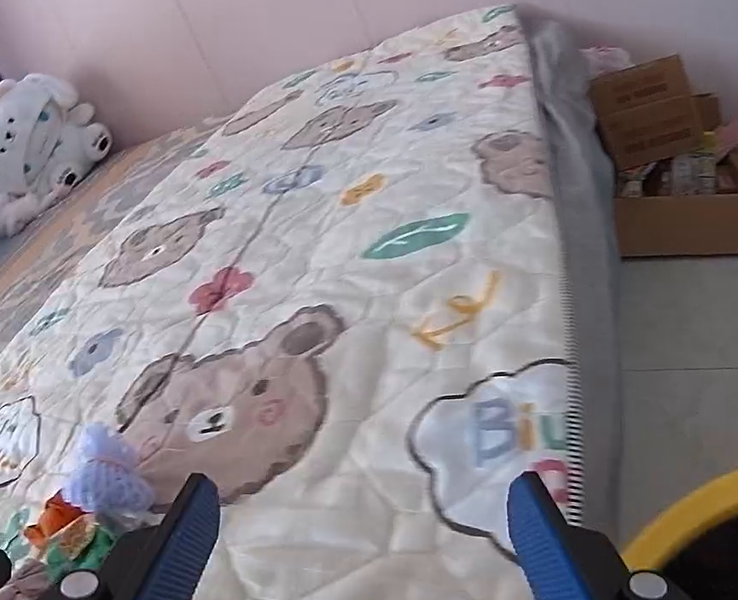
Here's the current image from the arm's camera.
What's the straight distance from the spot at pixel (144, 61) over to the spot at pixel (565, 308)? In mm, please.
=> 1937 mm.
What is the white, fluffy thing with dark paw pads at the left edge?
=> A stuffed toy animal
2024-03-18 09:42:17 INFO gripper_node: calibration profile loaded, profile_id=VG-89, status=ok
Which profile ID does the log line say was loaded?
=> The log line gives the profile ID as VG-89.
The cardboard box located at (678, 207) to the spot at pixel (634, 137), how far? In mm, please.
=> 207 mm.
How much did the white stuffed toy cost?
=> The photo can't show what the stuffed toy cost, so I can't tell.
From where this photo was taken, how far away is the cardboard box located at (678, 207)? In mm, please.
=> 1125 mm.
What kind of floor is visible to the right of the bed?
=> Pale tiled floor
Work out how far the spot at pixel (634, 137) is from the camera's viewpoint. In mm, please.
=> 1159 mm.
